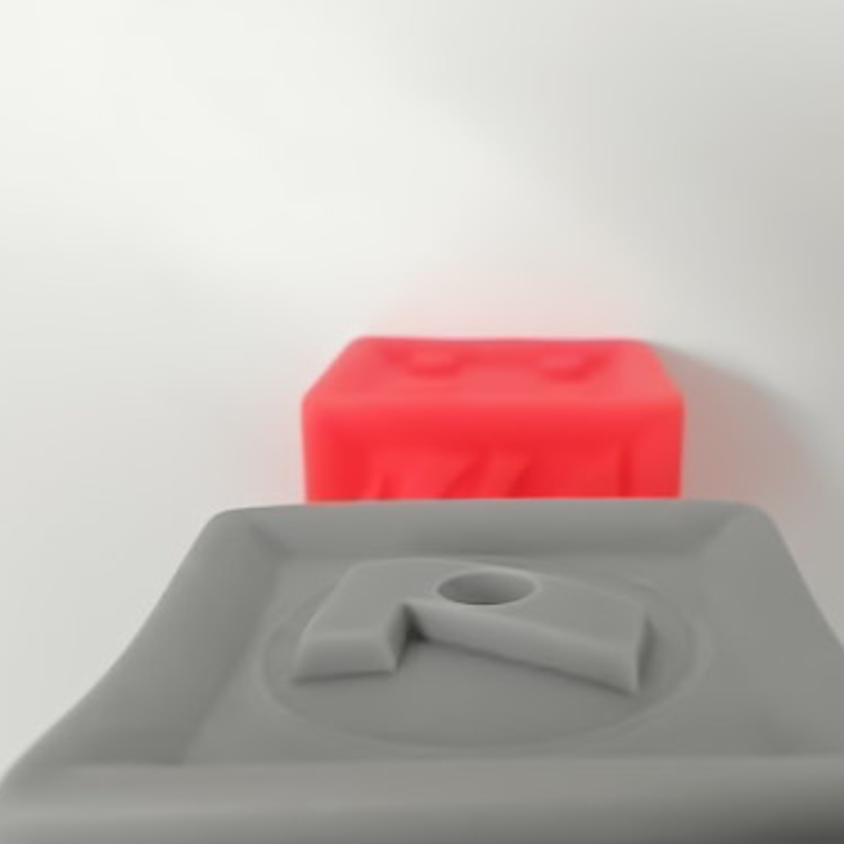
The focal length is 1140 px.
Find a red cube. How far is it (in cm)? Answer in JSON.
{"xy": [409, 418], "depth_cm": 16.3}
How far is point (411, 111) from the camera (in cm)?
20.0
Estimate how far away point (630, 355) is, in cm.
20.2
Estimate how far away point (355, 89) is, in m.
0.199
